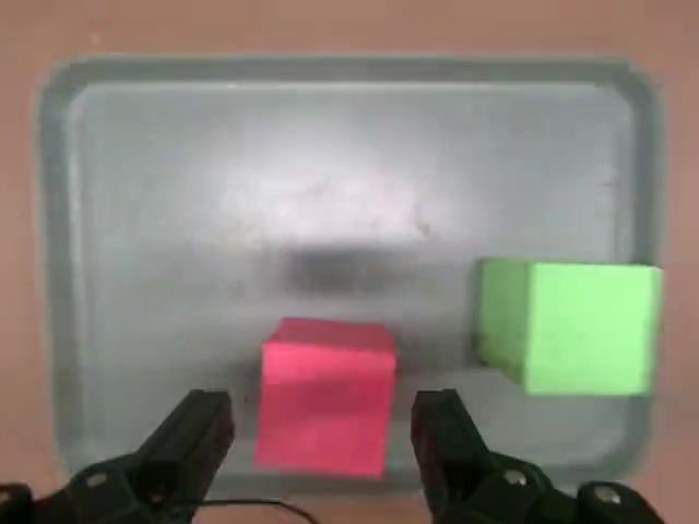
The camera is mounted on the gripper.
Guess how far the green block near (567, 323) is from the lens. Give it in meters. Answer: 0.197 m
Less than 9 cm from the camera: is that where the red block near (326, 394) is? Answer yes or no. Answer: No
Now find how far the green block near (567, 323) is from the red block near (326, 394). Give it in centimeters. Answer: 11.7 cm
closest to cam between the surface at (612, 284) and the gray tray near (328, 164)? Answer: The surface at (612, 284)
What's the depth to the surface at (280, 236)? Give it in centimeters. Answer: 25.1 cm
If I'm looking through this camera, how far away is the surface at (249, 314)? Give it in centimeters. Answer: 25.3 cm
